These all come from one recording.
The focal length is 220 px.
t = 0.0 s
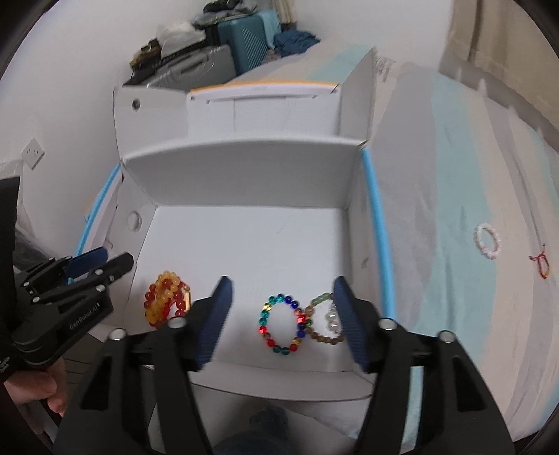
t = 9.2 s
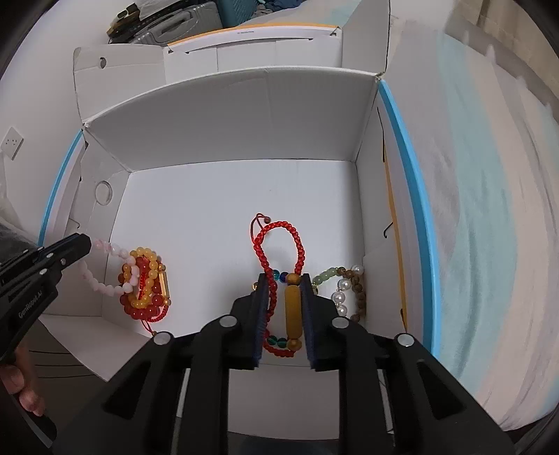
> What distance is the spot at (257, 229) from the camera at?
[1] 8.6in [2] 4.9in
1
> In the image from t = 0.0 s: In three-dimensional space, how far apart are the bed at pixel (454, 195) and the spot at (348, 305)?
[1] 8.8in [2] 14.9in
2
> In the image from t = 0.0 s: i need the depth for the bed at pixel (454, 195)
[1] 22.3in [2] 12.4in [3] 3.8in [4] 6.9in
2
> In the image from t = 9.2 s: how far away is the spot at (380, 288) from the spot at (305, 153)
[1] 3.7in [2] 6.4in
2
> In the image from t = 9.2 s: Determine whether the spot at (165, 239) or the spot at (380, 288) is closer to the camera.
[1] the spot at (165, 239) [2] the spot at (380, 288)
2
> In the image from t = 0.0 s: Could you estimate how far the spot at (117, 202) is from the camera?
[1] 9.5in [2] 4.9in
1
